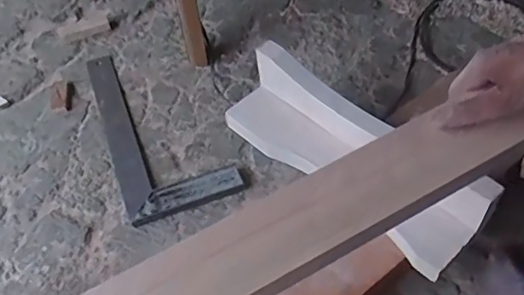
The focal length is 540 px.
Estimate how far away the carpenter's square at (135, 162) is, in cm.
79.1
